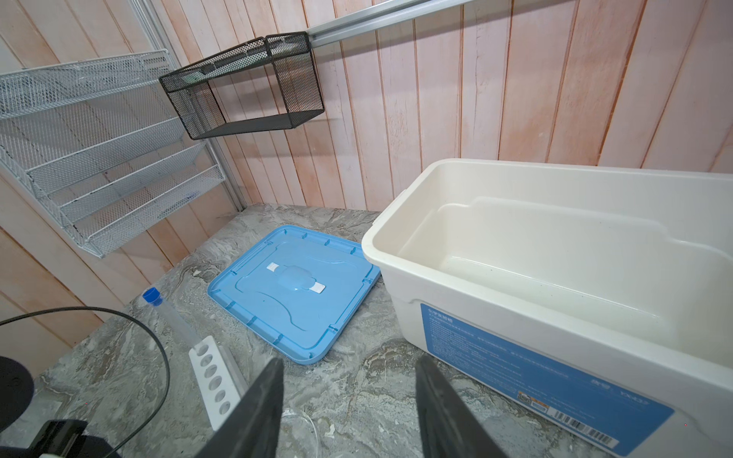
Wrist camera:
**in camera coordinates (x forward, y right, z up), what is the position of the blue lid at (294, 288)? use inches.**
(19.7, -4.2, -4.6)

